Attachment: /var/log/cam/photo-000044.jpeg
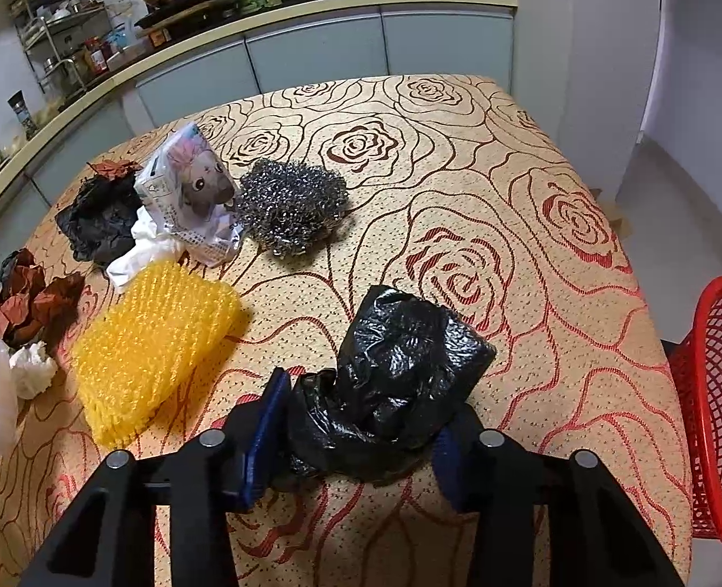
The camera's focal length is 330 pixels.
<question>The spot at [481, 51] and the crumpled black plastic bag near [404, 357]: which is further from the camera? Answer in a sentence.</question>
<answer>Measured from the camera, the farther of the spot at [481, 51] and the crumpled black plastic bag near [404, 357] is the spot at [481, 51].</answer>
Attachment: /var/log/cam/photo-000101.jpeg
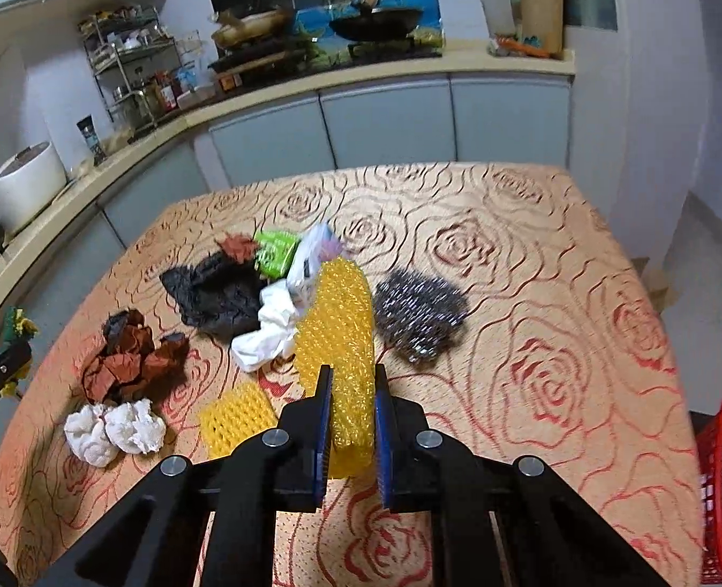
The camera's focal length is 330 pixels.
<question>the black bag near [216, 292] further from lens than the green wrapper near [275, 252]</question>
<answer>no</answer>
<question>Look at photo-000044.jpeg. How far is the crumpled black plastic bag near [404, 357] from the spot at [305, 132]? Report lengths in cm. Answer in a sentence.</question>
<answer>A string stretched from the crumpled black plastic bag near [404, 357] to the spot at [305, 132] would measure 24.8cm.</answer>
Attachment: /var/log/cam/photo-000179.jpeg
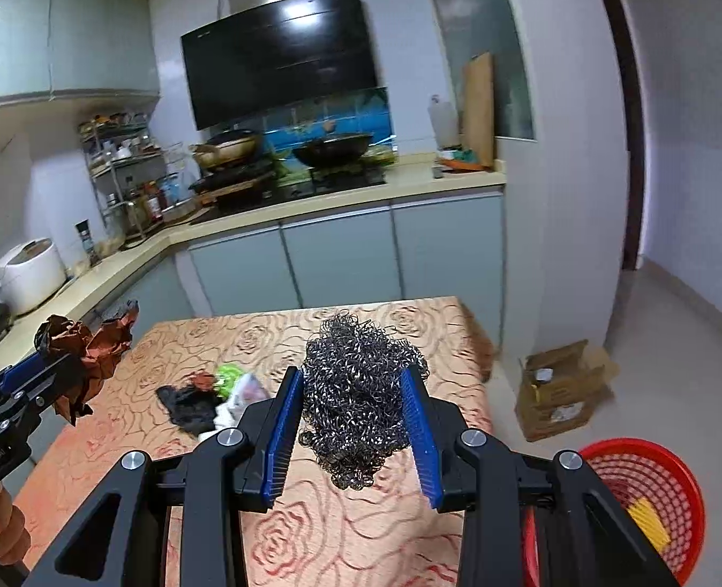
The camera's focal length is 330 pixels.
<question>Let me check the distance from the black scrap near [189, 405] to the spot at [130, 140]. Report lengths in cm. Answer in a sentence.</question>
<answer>The distance of the black scrap near [189, 405] from the spot at [130, 140] is about 141.2cm.</answer>
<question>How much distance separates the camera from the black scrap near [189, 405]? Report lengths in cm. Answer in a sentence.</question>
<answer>The black scrap near [189, 405] sits 34.0cm from the camera.</answer>
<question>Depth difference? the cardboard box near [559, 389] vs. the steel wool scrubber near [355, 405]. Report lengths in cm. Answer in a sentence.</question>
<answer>Depth-wise, the cardboard box near [559, 389] exceeds the steel wool scrubber near [355, 405] by 72.8cm.</answer>
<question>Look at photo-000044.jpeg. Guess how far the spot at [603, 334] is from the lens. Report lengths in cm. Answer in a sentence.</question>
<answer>The camera sees the spot at [603, 334] at a depth of 12.3cm.</answer>
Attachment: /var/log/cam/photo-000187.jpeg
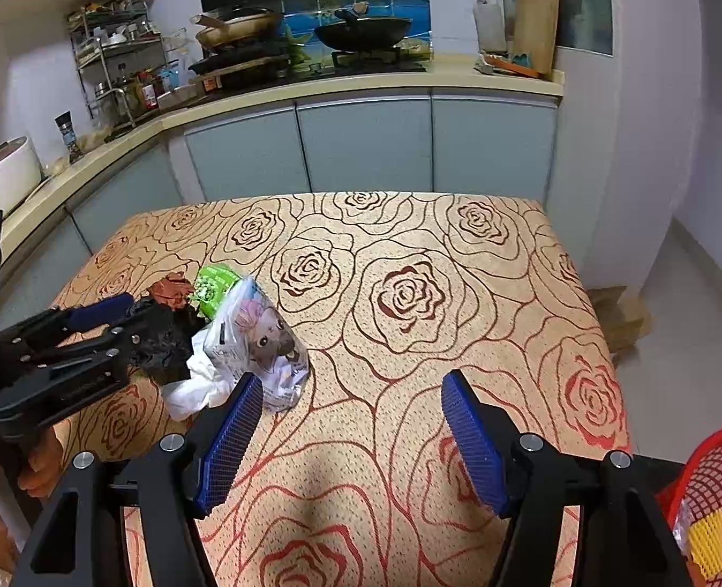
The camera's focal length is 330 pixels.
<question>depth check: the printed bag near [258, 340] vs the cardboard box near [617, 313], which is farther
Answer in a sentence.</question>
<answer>For the printed bag near [258, 340] versus the cardboard box near [617, 313], the deeper object is the cardboard box.</answer>
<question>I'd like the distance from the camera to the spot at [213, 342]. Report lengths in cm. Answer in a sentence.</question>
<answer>The spot at [213, 342] sits 16.2cm from the camera.</answer>
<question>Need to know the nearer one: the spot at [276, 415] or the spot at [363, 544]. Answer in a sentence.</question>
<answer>Comparing how far the spot at [276, 415] and the spot at [363, 544] are from the camera, the nearer is the spot at [363, 544].</answer>
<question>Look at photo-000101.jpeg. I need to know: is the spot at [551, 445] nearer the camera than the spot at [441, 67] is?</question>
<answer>yes</answer>
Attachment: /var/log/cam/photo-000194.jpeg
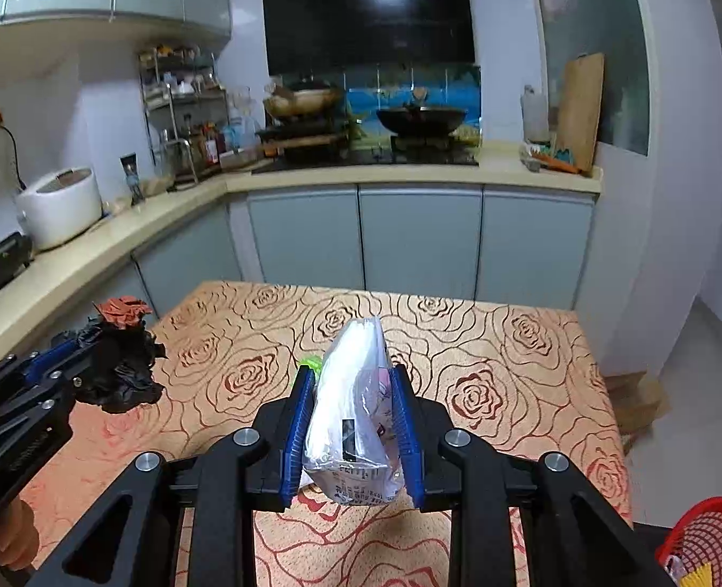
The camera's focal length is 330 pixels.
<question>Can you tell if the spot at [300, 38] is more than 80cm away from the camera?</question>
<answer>yes</answer>
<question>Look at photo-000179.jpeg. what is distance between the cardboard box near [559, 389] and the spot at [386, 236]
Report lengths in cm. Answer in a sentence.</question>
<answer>The direct distance between the cardboard box near [559, 389] and the spot at [386, 236] works out to 73.0cm.</answer>
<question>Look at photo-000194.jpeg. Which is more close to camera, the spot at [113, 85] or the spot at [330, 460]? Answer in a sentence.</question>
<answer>Measured from the camera, the closer of the spot at [113, 85] and the spot at [330, 460] is the spot at [330, 460].</answer>
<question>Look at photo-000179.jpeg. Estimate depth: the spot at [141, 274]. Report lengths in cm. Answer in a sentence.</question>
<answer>From the lens, the spot at [141, 274] is about 88.0cm away.</answer>
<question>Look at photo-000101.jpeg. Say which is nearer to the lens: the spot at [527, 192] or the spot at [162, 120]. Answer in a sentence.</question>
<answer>Looking at the spot at [527, 192] and the spot at [162, 120], the camera sits closer to the spot at [527, 192].</answer>
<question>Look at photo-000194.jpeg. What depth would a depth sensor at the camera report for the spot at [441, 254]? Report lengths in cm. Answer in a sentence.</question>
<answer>Seen from the camera, the spot at [441, 254] lies at a depth of 97.6cm.</answer>
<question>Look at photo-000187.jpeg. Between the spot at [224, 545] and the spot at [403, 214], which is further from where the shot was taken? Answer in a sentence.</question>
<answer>Of the spot at [403, 214] and the spot at [224, 545], the more remote from the camera is the spot at [403, 214].</answer>
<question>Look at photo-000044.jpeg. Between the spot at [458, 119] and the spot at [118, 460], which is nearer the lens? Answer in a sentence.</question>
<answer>Of the two, the spot at [118, 460] and the spot at [458, 119], the one nearest the camera is the spot at [118, 460].</answer>
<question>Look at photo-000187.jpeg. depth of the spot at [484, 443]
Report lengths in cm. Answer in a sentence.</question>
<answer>The range from the camera to the spot at [484, 443] is 7.8cm.</answer>
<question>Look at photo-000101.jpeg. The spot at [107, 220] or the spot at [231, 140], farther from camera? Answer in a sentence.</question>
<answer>Depth comparison of the spot at [107, 220] and the spot at [231, 140]: the farther is the spot at [231, 140].</answer>
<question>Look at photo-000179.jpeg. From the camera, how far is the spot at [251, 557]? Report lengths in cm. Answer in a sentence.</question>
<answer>The camera sees the spot at [251, 557] at a depth of 21.0cm.</answer>
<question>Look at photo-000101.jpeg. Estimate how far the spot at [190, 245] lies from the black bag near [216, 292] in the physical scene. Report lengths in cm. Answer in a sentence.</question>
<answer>The real-world distance between the black bag near [216, 292] and the spot at [190, 245] is approximately 20.3cm.</answer>
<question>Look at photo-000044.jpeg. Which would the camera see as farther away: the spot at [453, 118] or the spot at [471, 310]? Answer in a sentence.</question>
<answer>Checking the spot at [453, 118] against the spot at [471, 310], the farther from the camera turns out to be the spot at [453, 118].</answer>
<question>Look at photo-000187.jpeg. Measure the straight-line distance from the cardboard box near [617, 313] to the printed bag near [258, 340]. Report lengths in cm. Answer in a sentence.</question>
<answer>The Euclidean distance from the cardboard box near [617, 313] to the printed bag near [258, 340] measures 100.0cm.</answer>
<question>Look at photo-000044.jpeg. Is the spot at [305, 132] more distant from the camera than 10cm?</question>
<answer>yes</answer>
